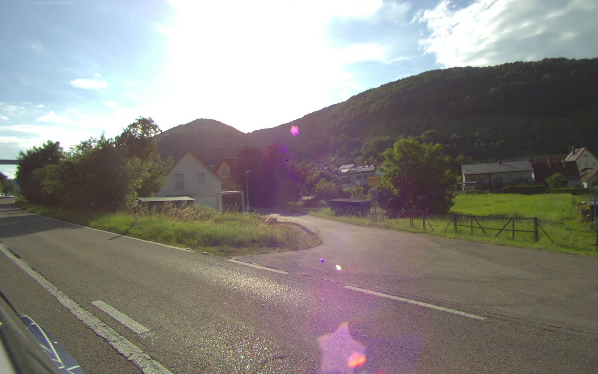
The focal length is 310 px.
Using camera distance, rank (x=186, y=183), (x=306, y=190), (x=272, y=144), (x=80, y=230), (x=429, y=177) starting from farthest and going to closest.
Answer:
(x=306, y=190)
(x=272, y=144)
(x=186, y=183)
(x=429, y=177)
(x=80, y=230)

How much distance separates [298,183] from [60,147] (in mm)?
36523

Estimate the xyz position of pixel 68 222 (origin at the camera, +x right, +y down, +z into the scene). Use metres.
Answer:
(-11.32, 1.77, 15.60)

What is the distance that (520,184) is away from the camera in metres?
78.6

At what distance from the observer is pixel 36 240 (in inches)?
374

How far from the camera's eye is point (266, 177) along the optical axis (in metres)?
46.2

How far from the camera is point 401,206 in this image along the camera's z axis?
114 ft

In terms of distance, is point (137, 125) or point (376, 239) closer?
point (376, 239)

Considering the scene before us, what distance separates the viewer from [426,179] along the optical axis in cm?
3287

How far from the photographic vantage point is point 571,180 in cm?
7635

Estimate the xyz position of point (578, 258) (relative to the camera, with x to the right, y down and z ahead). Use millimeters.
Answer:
(7023, 1739, 7669)

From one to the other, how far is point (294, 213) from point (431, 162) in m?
16.6

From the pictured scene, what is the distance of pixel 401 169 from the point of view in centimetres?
3458

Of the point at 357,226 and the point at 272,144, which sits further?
the point at 272,144

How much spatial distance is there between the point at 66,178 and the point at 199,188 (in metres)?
18.7

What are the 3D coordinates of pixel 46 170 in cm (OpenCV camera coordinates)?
(-3214, -196, 4038)

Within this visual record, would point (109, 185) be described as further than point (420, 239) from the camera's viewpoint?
Yes

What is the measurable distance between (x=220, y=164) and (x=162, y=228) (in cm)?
7158

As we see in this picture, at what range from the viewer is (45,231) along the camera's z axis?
11722 mm

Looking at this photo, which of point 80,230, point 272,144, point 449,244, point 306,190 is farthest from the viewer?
point 306,190

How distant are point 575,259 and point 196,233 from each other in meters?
10.2

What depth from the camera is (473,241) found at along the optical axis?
1073cm

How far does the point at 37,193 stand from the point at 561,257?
159ft
